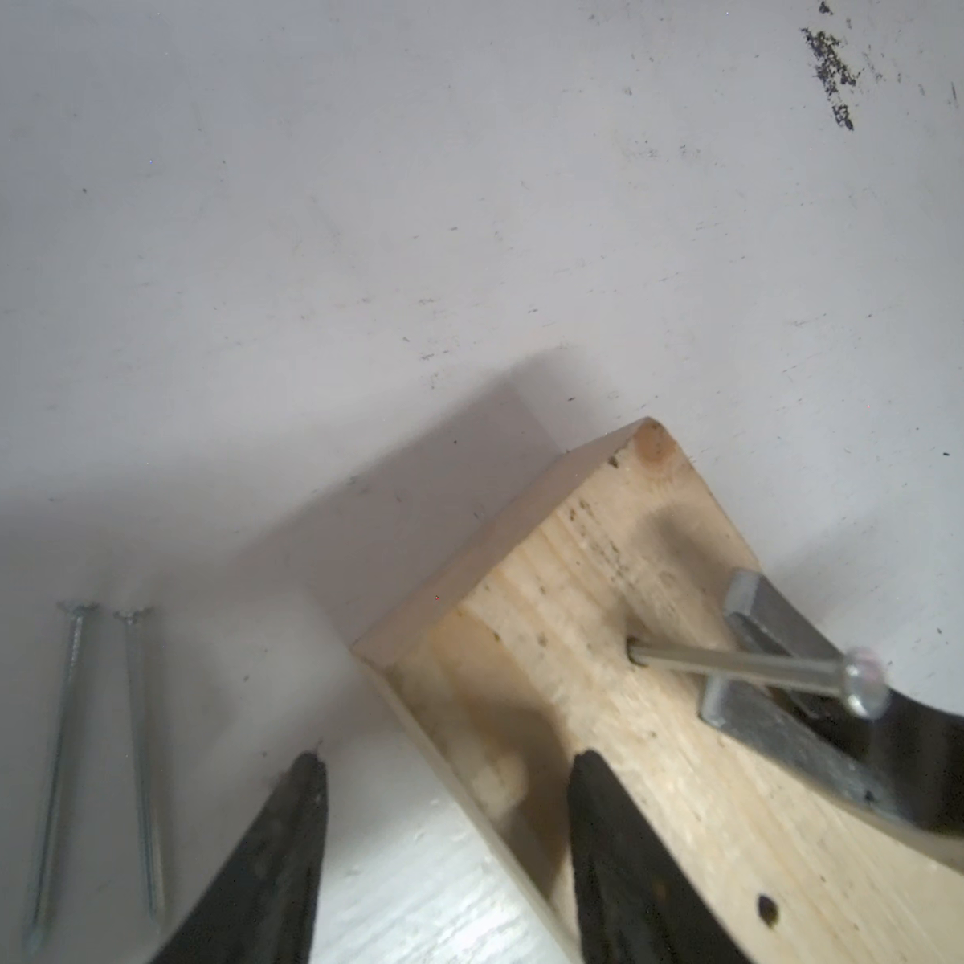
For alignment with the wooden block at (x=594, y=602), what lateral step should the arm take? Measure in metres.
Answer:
right by 0.03
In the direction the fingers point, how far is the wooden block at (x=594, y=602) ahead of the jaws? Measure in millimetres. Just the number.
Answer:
21
